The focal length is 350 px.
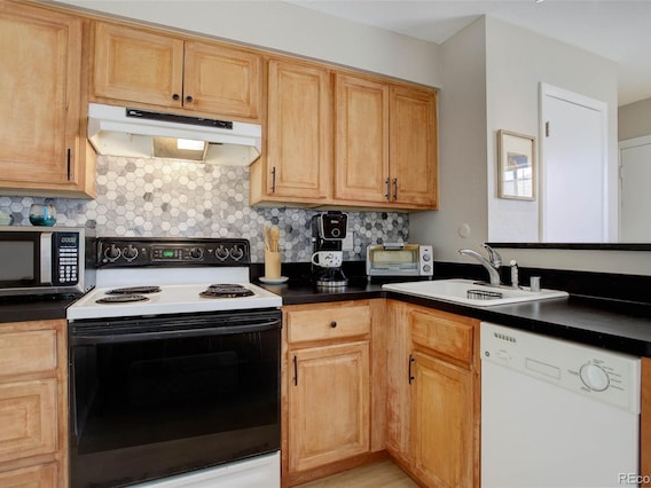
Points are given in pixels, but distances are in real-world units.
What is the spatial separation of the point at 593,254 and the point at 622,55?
6.28ft

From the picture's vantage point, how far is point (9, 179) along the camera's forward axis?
1499mm

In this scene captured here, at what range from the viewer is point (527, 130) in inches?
85.2

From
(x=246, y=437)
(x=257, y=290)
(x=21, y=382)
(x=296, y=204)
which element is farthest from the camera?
(x=296, y=204)

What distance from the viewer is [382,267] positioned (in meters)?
2.20

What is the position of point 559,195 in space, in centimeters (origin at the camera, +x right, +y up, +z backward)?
(153, 32, -231)

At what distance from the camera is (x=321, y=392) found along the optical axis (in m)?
1.67

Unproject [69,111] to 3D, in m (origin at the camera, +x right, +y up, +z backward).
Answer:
(-1.15, 0.59, -1.58)

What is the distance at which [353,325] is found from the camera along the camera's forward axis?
1.74 m

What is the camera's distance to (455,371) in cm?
144

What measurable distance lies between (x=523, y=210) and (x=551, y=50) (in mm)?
1075

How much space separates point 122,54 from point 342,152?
3.92 feet

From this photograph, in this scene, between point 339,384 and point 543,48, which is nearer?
point 339,384

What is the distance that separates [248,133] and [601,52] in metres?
2.55

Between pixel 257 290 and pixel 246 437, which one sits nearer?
pixel 246 437

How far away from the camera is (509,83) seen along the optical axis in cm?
211

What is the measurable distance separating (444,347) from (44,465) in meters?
1.56

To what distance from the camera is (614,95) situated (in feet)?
8.45

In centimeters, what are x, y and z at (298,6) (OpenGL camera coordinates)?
(-15, 133, -198)

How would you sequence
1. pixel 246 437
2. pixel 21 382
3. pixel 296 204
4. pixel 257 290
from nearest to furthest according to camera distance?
pixel 21 382, pixel 246 437, pixel 257 290, pixel 296 204

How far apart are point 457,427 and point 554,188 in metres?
1.68

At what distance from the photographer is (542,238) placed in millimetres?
2205

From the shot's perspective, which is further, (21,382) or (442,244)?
(442,244)
